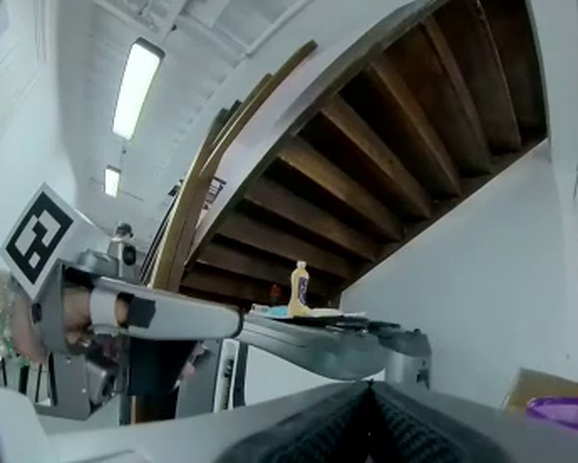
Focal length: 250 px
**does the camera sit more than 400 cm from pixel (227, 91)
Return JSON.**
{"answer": false}

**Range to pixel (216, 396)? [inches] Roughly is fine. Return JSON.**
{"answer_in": 27}

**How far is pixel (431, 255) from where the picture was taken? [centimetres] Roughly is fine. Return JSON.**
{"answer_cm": 159}

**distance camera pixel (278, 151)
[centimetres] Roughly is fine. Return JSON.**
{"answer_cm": 114}

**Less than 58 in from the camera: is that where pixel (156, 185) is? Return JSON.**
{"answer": false}

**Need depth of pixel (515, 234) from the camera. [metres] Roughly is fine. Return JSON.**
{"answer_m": 1.19}

